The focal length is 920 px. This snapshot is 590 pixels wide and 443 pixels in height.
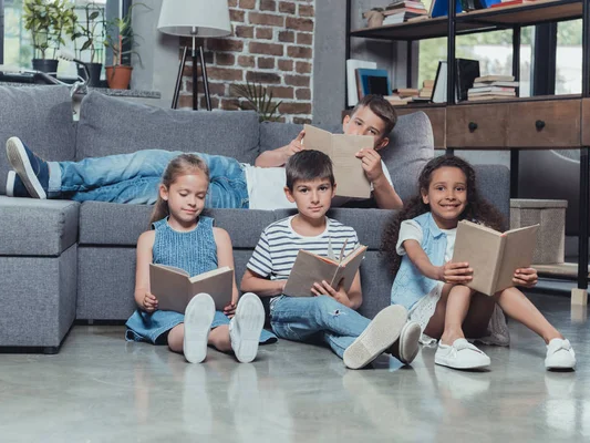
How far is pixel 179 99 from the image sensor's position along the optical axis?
16.9 feet

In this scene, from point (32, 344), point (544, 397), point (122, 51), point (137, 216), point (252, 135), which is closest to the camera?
point (544, 397)

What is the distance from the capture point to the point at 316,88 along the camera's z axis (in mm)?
5614

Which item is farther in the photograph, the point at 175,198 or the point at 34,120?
the point at 34,120

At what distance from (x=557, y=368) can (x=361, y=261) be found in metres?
0.79

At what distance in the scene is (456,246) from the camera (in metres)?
2.70

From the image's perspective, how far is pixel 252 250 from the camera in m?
3.28

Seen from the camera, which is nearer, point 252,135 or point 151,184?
point 151,184

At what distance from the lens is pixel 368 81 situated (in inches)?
212

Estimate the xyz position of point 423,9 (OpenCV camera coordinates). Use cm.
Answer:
(73, -120, 525)

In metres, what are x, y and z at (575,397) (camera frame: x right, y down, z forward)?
(0.68, 0.43, 2.25)

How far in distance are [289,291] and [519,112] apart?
1.90m

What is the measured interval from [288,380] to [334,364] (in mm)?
257

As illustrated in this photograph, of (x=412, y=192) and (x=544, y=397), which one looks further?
(x=412, y=192)

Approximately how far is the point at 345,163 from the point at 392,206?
0.94ft

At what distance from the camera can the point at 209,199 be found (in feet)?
11.1

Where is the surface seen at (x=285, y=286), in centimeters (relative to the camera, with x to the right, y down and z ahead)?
(-3, 20, 283)

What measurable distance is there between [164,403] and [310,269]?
2.63ft

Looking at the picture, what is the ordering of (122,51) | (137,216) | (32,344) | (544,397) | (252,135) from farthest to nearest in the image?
1. (122,51)
2. (252,135)
3. (137,216)
4. (32,344)
5. (544,397)

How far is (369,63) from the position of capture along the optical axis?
5497 mm

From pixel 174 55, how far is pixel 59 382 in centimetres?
316

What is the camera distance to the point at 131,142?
3.73 meters

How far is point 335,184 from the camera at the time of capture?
10.2 ft
